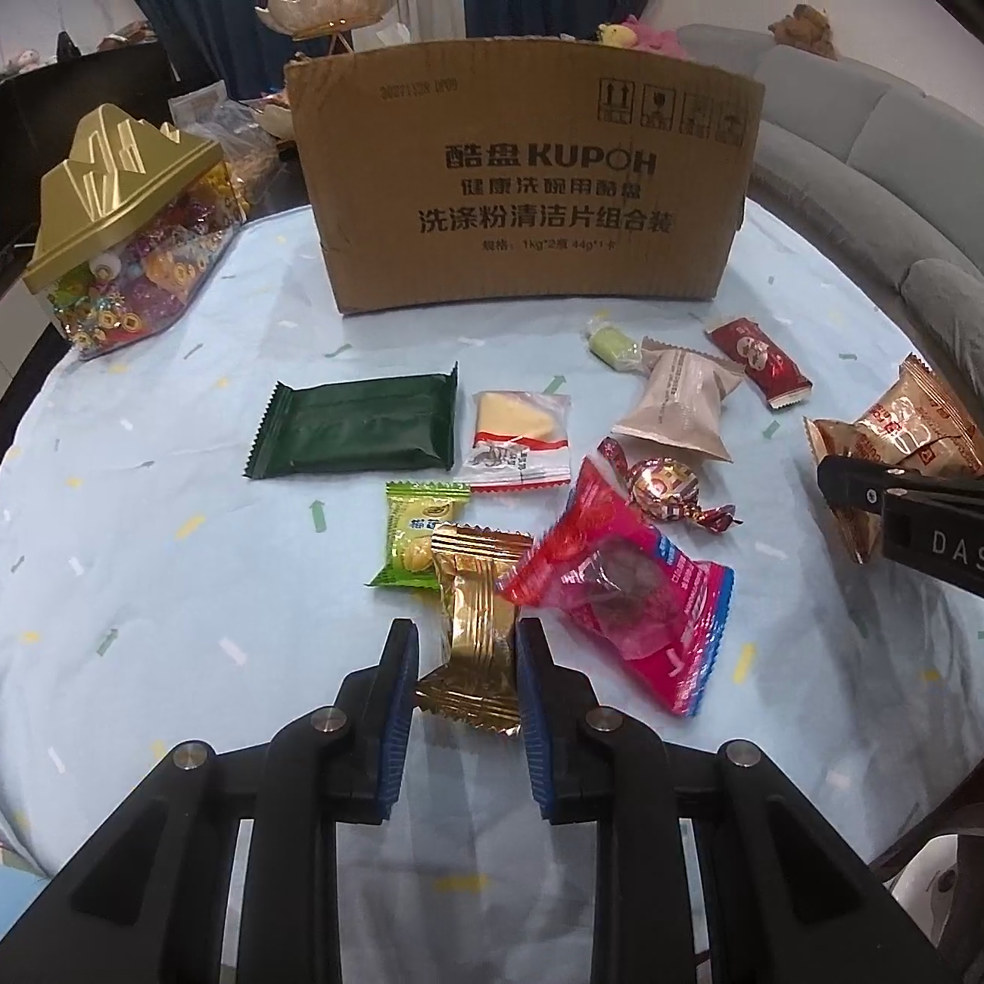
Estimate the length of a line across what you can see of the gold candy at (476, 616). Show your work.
True size ≈ 5.5 cm
Endpoints: (468, 724), (483, 528)
Apparent size = √((483 − 468)² + (724 − 528)²) = 197 px
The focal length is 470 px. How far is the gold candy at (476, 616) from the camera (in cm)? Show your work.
Depth = focal length × true size / apparent size = 470 × 5.5 / 197 = 13.1 cm
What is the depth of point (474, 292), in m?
0.24
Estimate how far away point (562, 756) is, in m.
0.07
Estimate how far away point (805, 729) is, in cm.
11.7
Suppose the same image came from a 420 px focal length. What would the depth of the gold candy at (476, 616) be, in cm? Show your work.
Depth = focal length × true size / apparent size = 420 × 5.5 / 197 = 11.7 cm
